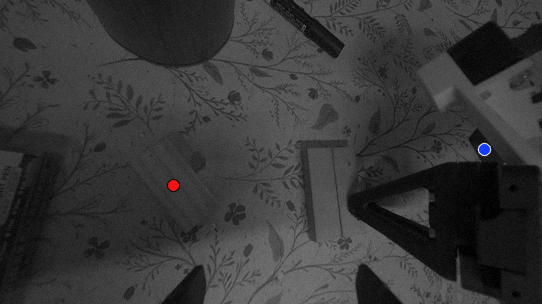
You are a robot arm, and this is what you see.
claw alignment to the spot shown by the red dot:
Left 7 cm, up 1 cm
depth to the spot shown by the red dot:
15 cm
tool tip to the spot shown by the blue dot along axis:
17 cm
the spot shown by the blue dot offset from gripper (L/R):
Right 26 cm
